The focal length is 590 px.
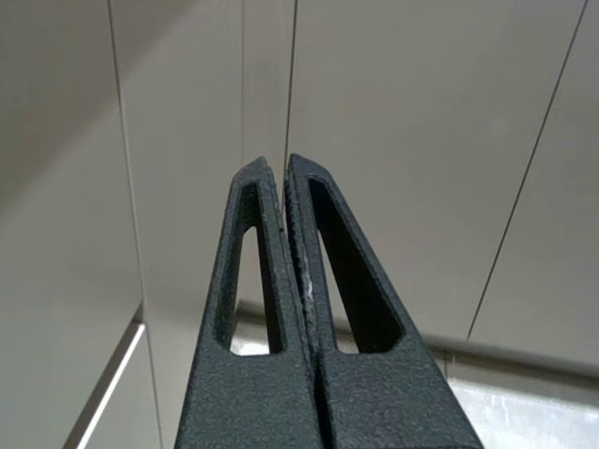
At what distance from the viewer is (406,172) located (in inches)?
32.57

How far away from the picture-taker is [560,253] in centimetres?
87.2

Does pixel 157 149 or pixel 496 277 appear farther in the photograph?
pixel 496 277

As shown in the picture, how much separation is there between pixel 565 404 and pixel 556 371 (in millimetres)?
58

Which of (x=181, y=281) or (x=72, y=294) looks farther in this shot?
(x=181, y=281)

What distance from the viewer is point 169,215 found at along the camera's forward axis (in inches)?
21.67

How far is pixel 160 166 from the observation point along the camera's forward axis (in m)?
0.50

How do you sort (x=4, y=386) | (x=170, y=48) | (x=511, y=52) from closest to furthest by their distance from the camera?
(x=4, y=386) < (x=170, y=48) < (x=511, y=52)

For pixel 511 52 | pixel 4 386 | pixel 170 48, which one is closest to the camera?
pixel 4 386

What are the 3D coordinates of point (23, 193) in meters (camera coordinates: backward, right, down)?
(-0.298, -0.148, -0.017)

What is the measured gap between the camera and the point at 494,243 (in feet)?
2.88

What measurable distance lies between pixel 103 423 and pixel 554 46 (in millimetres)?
618

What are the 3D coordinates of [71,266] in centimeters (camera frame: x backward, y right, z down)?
(-36.8, -14.9, 2.7)

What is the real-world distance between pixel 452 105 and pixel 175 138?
387 millimetres

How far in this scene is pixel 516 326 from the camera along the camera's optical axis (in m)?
0.97

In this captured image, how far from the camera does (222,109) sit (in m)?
0.66

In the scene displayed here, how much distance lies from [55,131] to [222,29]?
334 millimetres

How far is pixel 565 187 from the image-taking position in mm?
808

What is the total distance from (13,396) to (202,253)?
0.37 m

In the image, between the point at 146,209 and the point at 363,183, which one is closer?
the point at 146,209

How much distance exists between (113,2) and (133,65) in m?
0.06

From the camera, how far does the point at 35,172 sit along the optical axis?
30.7 cm

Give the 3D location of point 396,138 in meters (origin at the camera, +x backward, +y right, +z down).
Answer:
(-0.797, 0.123, -0.114)
